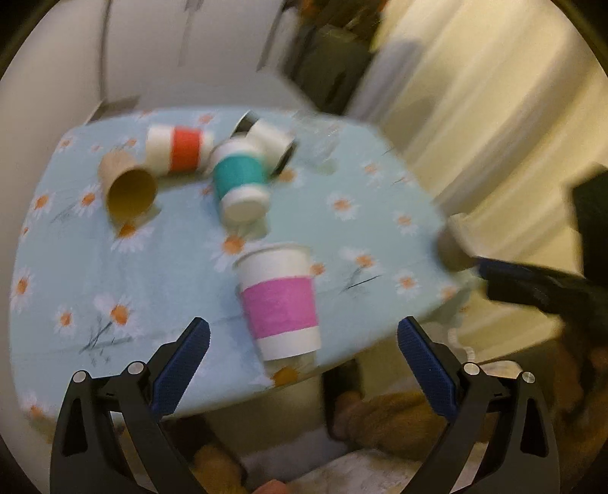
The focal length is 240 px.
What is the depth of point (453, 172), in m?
0.775
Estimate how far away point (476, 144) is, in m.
0.648
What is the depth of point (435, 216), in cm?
46.0
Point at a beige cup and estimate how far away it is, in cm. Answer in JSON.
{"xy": [129, 187], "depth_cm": 20.6}
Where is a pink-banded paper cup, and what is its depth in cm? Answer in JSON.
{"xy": [277, 288], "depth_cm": 18.4}
